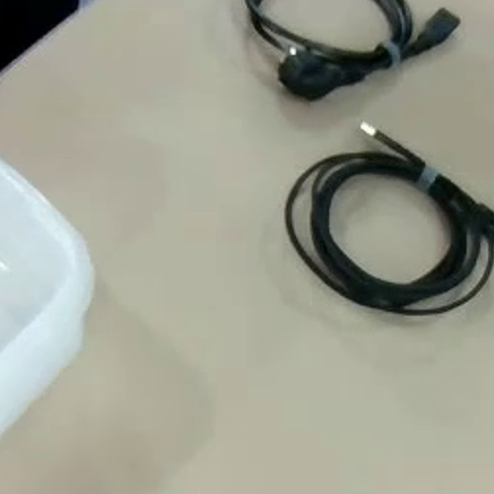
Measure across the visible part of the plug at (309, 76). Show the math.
Real size ≈ 4.7 cm
Edge pixels: (281, 61), (333, 89)
Size in pixels = √((333 - 281)² + (89 - 61)²) = 59 px
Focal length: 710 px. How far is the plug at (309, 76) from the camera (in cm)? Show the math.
Distance = focal length · real size / size in pixels = 710 · 4.7 / 59 = 56.6 cm
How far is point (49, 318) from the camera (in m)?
0.375
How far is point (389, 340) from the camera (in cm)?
49.1
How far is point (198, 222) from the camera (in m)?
0.519
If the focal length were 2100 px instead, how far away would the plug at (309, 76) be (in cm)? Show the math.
Distance = focal length · real size / size in pixels = 2100 · 4.7 / 59 = 167.3 cm
